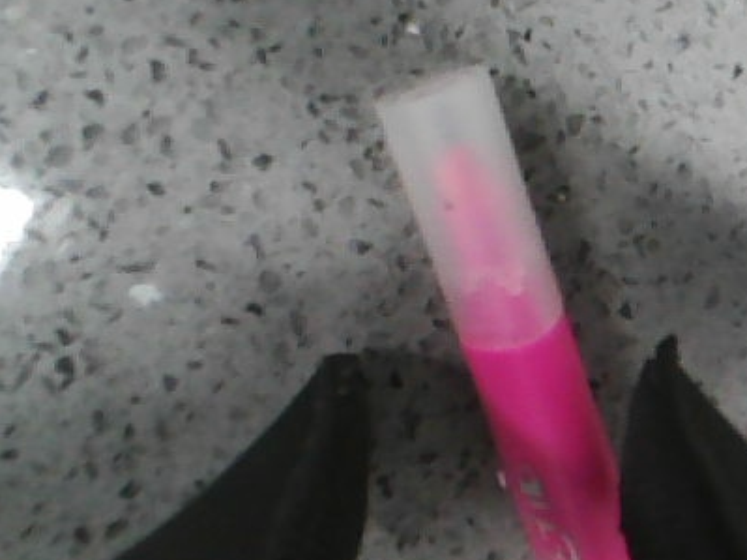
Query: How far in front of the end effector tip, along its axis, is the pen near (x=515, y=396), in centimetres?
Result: 0.6 cm
